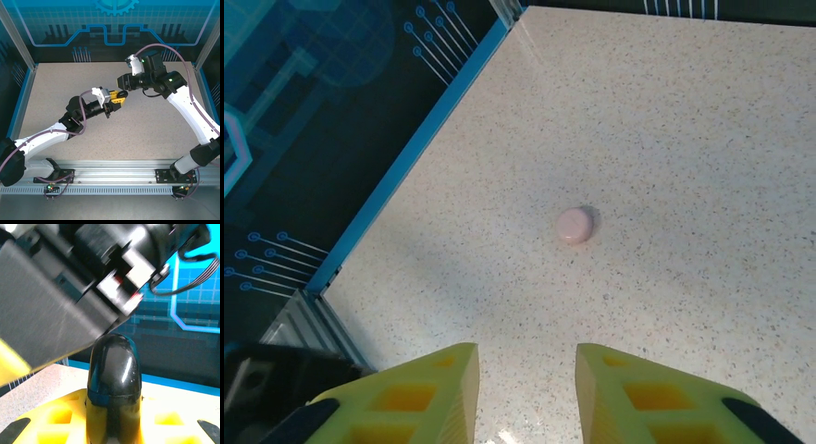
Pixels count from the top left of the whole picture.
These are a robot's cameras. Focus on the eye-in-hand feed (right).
The real-world width of the round pale pink charging case at (574, 224) is close to 1.8 in.
